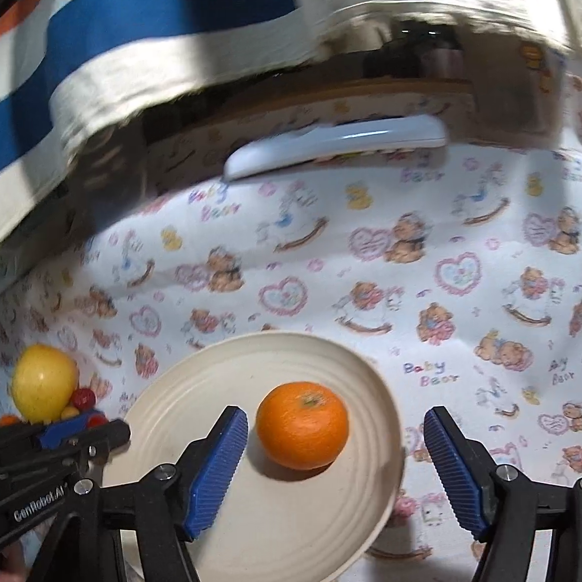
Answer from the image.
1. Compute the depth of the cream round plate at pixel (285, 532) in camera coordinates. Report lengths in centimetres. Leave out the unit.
13.2
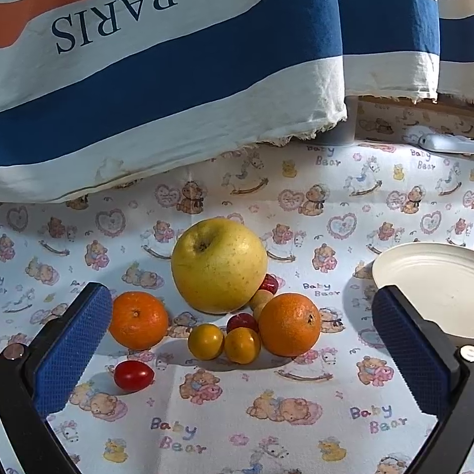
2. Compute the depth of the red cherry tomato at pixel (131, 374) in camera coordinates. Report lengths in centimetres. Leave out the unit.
17.7
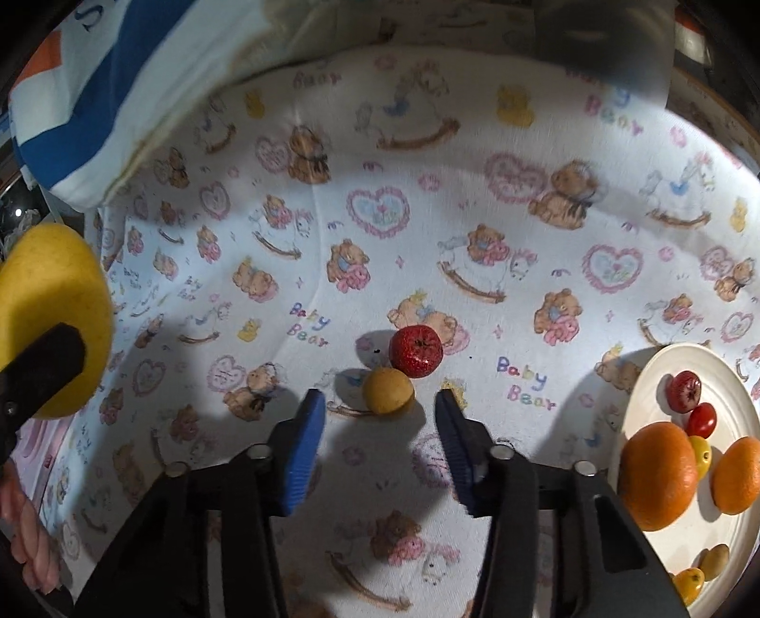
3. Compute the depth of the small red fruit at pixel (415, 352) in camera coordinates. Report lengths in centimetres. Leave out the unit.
13.4
